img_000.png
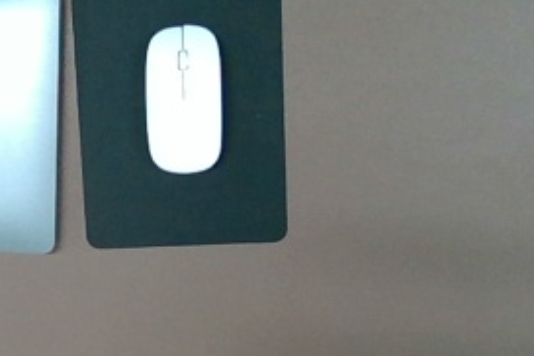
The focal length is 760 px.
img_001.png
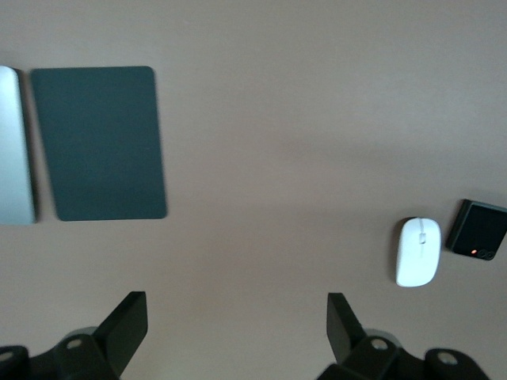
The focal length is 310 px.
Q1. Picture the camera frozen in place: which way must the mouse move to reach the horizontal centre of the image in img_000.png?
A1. right

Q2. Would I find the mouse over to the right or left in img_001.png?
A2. right

